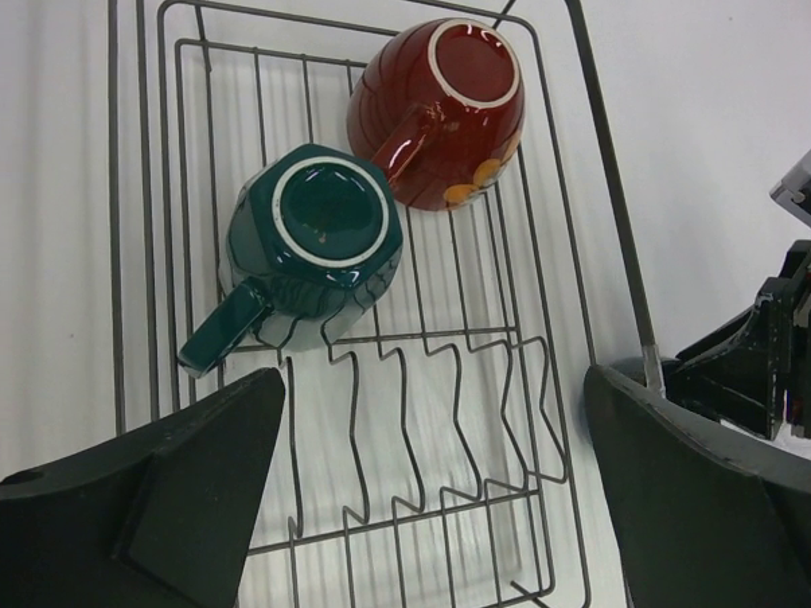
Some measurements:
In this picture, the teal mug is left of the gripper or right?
left
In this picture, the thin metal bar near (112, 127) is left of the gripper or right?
left
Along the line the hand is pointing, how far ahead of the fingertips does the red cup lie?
about 0.182m
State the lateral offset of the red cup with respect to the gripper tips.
right by 0.001m
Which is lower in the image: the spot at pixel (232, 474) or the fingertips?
the spot at pixel (232, 474)
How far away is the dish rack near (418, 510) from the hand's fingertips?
about 0.207m
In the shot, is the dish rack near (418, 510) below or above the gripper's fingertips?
below
